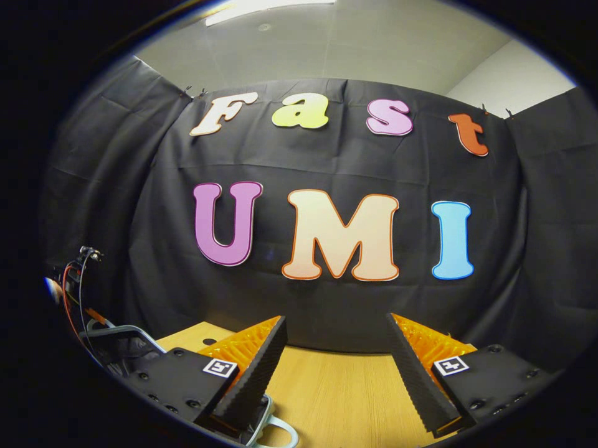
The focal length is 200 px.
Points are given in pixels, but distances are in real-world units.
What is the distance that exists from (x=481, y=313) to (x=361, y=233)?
0.679 m

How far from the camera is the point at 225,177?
69.8 cm

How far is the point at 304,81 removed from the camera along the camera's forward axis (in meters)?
0.780

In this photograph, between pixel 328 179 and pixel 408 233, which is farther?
pixel 328 179

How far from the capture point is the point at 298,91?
2.518ft

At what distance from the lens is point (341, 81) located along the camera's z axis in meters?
0.742

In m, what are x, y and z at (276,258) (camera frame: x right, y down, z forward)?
(-0.072, 0.123, 0.620)

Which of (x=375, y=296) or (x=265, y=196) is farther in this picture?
(x=265, y=196)

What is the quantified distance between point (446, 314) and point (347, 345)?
0.386 metres

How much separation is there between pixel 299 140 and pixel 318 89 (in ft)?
1.273

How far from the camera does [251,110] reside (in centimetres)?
77.5

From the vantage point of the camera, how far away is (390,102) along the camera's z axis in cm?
67.3

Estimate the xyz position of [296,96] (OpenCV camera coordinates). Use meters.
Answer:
(-0.049, -0.672, 0.756)

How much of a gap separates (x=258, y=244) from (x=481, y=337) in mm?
1052

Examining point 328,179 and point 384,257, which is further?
point 328,179

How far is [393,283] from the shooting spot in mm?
553

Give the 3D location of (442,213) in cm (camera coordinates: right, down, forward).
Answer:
(49.3, -4.5, 56.0)

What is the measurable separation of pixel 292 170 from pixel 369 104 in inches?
19.89

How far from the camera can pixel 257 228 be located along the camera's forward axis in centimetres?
64.2

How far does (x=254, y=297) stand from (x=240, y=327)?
0.614 ft

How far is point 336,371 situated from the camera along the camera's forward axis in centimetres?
47.1
